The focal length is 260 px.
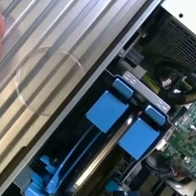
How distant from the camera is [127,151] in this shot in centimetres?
20.0

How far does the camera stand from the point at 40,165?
0.236m

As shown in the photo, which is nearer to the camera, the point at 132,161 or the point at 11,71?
the point at 132,161

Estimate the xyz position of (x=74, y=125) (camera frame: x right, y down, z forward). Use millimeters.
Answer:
(-21, 25, 236)

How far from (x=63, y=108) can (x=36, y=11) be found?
0.754 ft

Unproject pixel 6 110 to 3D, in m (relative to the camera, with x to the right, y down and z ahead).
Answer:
(-0.127, 0.017, 0.365)

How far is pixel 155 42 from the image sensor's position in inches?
10.37

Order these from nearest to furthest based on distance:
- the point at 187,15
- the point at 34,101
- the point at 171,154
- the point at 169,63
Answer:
the point at 187,15 → the point at 169,63 → the point at 171,154 → the point at 34,101

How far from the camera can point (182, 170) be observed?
333mm

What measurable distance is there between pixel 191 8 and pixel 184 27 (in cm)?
1.5

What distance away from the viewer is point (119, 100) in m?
0.201

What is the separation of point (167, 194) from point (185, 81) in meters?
0.144

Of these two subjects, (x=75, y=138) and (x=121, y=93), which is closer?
(x=121, y=93)

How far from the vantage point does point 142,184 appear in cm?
26.2

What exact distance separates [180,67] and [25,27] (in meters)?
0.224

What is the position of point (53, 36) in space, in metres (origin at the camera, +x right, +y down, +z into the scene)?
(-0.062, -0.086, 0.367)

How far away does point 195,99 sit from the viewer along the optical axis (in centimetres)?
26.6

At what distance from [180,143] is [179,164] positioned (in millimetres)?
27

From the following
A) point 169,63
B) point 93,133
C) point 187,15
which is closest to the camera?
point 187,15

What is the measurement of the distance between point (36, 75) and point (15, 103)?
0.157 ft

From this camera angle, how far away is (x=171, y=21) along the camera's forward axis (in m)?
0.200

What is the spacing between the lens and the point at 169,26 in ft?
0.685
